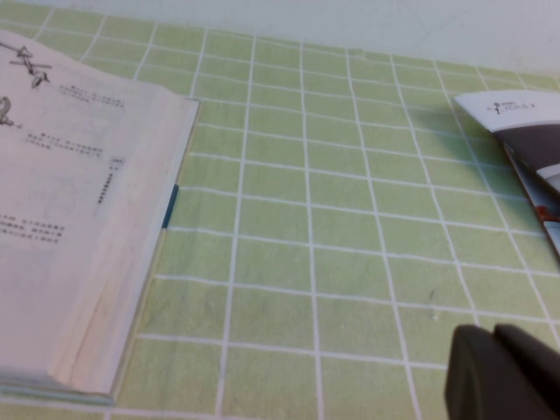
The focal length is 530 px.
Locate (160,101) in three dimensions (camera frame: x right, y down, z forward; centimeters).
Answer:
(-9.0, -9.2, 41.0)

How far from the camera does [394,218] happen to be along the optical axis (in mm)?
371

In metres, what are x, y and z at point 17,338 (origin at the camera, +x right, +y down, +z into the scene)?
(-0.119, 0.053, 0.244)

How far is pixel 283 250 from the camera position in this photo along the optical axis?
330mm

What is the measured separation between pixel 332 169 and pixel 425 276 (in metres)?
0.11

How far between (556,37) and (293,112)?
12.20 inches

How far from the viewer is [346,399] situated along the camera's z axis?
0.871ft

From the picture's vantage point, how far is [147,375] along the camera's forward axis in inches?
10.08

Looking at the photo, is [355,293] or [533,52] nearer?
[355,293]

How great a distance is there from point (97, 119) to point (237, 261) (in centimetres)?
15.1

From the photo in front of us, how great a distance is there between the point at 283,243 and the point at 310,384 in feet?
0.32

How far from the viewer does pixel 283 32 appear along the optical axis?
0.54 metres

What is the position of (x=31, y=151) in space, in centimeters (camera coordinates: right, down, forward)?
(-15.4, -4.3, 33.3)

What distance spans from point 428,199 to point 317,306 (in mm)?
141

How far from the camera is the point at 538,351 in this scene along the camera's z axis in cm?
10.1

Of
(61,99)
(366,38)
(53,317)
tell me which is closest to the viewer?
(53,317)

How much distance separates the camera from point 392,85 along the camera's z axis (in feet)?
1.69

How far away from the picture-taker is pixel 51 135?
0.35m

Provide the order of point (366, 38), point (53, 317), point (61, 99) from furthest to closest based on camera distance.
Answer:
point (366, 38) → point (61, 99) → point (53, 317)

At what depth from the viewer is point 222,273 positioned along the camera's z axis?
309 mm

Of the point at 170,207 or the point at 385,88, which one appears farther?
the point at 385,88

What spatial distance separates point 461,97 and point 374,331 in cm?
26.9
